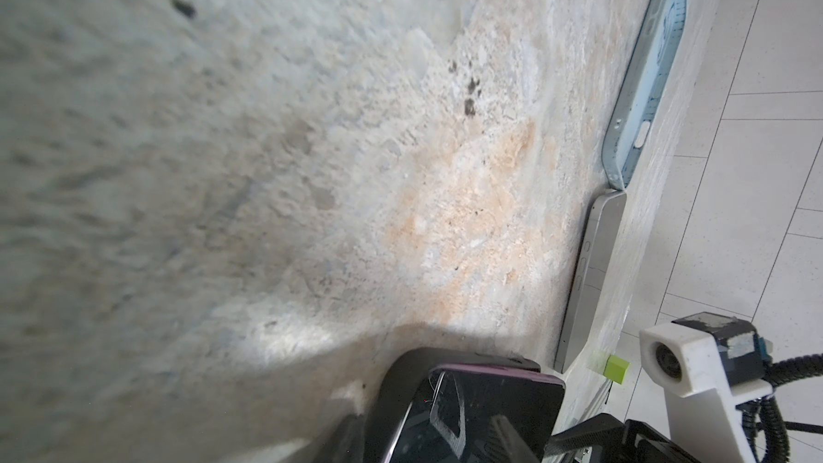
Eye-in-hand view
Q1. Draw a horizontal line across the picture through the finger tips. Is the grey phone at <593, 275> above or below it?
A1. above

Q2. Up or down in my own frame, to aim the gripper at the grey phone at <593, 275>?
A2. down

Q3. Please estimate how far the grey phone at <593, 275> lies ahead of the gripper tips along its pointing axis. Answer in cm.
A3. 15.8

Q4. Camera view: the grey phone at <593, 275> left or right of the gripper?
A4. right

